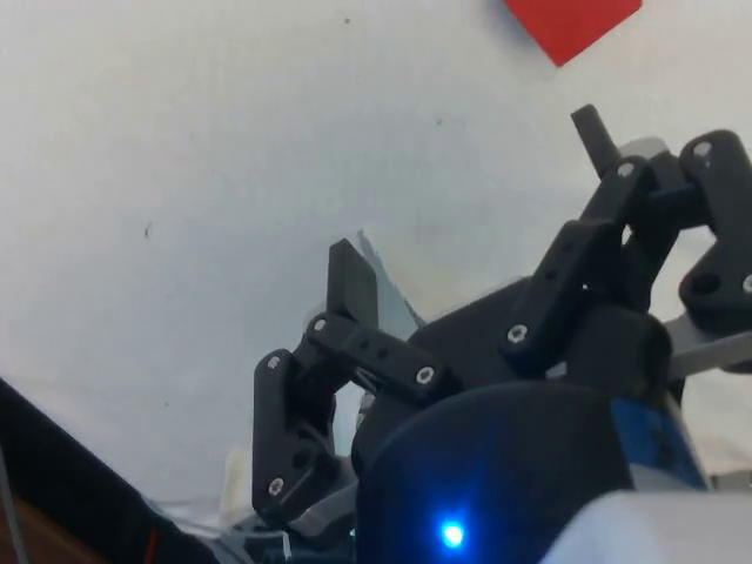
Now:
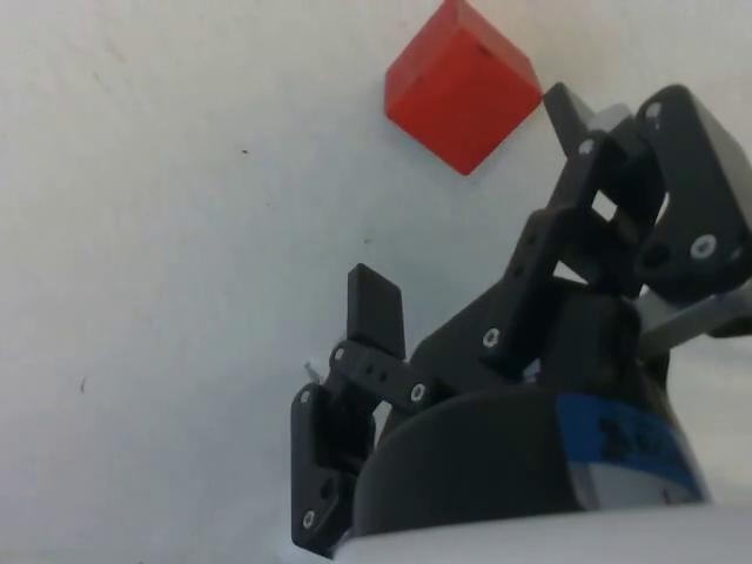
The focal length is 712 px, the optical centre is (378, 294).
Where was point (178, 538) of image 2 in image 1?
[206, 385]
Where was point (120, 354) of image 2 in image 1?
[189, 205]
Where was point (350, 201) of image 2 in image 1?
[434, 83]
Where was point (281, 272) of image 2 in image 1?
[355, 143]
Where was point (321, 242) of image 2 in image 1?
[398, 119]
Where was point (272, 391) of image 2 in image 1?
[322, 256]
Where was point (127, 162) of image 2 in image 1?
[235, 18]
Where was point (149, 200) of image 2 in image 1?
[248, 58]
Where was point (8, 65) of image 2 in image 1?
out of view
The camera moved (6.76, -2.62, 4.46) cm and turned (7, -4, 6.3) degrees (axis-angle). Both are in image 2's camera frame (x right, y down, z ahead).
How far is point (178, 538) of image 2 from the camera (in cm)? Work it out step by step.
Same point in image 1: (206, 385)
Lens distortion: small
Without the rotation = (206, 385) rotated by (-7, 4, -6.3) degrees = (270, 489)
Disparity in x = 270 − 178 = 92 px
Pixels from centre = 270 − 378 = -108 px
Depth = (focal length × move right − pixels from centre × move ahead) / disparity = (712 × 6.76 − (-108) × 4.46) / 92 = (4813.12 − (-481.68)) / 92 = 5294.8 / 92 = 57.6 cm
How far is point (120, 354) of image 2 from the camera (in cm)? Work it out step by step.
Same point in image 1: (189, 205)
Lens distortion: small
Without the rotation = (189, 205) rotated by (-7, 4, -6.3) degrees = (239, 311)
Disparity in x = 239 − 120 = 119 px
Pixels from centre = 239 − 378 = -139 px
Depth = (focal length × move right − pixels from centre × move ahead) / disparity = (712 × 6.76 − (-139) × 4.46) / 119 = (4813.12 − (-619.94)) / 119 = 5433.06 / 119 = 45.7 cm
